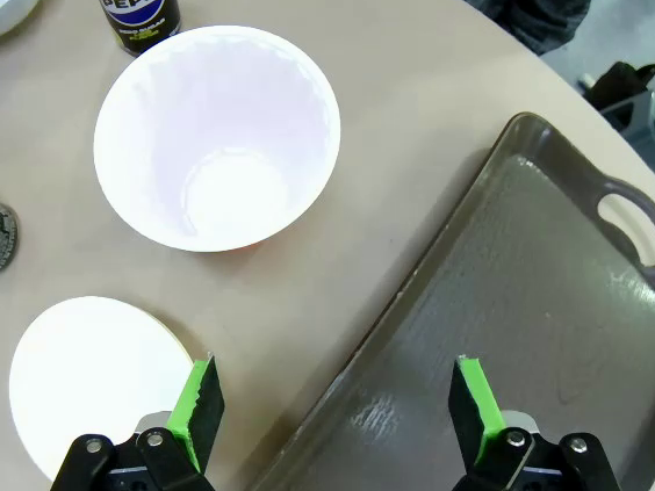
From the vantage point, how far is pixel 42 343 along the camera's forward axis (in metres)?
0.178

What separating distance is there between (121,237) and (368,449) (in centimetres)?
20.1

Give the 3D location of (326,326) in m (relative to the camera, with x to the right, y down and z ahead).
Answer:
(0.000, 0.048, 0.249)

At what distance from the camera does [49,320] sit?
181 mm

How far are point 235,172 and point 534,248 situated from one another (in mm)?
208

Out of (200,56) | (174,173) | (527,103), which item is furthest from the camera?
(527,103)

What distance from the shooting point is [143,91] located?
184 mm

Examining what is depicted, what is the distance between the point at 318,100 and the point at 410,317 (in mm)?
140

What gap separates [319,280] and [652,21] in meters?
2.277

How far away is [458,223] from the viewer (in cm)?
26.1

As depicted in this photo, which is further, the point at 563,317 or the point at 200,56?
the point at 563,317

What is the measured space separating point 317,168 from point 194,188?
100mm

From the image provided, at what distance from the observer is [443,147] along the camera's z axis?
27.8cm

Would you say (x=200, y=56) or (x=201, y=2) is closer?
(x=200, y=56)

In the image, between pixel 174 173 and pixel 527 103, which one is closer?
pixel 174 173

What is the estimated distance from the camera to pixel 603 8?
135.7 cm

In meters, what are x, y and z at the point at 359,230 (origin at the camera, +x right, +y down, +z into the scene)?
(0.020, -0.009, 0.261)

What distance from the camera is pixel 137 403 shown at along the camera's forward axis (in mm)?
181

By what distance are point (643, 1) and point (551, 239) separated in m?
2.230

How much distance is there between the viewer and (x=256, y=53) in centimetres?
19.1

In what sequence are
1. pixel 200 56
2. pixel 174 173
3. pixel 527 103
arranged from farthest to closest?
pixel 527 103 → pixel 174 173 → pixel 200 56

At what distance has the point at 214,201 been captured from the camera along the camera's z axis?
250mm

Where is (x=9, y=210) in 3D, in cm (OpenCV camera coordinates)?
(-22.1, -2.5, 23.5)
